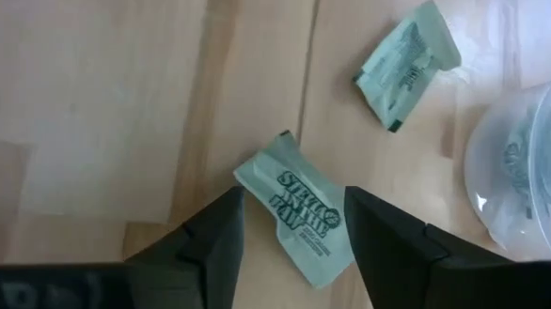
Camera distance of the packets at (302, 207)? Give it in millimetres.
~118 mm
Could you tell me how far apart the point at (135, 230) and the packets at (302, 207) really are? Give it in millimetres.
~59 mm
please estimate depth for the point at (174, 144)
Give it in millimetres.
~106 mm
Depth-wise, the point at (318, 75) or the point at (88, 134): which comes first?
The point at (88, 134)
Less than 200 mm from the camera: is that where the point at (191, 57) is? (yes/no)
Yes
